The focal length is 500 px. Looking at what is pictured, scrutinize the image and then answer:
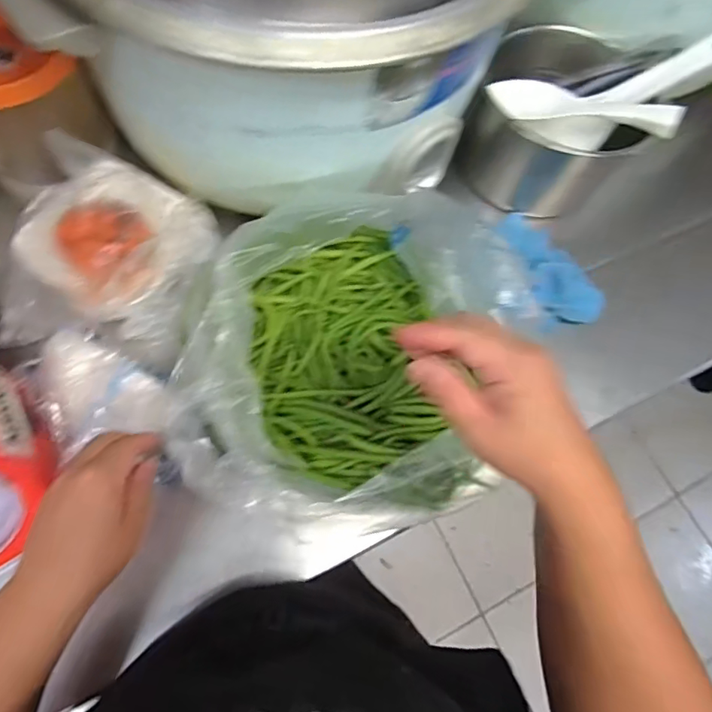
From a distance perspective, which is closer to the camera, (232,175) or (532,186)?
(232,175)

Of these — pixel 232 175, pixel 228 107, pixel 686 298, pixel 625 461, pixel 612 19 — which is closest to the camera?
pixel 228 107

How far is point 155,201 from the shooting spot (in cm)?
47.1

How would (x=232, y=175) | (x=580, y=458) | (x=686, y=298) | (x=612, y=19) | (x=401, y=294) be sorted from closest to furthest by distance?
(x=580, y=458) → (x=232, y=175) → (x=401, y=294) → (x=612, y=19) → (x=686, y=298)

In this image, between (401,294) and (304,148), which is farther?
(401,294)

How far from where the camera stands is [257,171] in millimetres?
416

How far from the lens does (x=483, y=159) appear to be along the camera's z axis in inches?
23.06

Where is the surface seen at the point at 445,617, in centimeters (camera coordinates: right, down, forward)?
(18.8, 56.2, 116.9)

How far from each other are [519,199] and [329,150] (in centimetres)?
27.3

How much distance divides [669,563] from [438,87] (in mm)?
1340

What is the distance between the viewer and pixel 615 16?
52.0cm

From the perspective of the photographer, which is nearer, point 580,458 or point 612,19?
point 580,458

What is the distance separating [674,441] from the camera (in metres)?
1.366

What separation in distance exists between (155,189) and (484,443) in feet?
1.358

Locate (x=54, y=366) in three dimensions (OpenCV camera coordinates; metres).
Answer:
(-0.278, 0.008, 0.437)

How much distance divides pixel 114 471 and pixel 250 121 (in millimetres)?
276

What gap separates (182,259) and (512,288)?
11.32 inches

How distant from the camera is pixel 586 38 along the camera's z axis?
522 mm

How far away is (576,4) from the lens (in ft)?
1.712

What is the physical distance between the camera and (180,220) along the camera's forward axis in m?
0.446

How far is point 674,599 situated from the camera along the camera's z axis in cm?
131.7

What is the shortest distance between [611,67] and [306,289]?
42.3cm

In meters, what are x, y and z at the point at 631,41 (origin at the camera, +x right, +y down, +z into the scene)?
(0.300, -0.347, 0.537)
